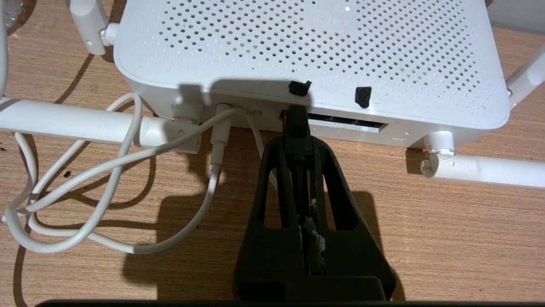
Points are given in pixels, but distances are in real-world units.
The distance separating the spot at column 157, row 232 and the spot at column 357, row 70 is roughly 125 millimeters.
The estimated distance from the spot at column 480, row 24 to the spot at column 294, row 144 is 139 millimeters.
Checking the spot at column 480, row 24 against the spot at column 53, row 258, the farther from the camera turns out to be the spot at column 480, row 24.
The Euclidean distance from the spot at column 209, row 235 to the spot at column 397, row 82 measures 119 millimeters.
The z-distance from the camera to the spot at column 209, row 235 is 136 millimeters.
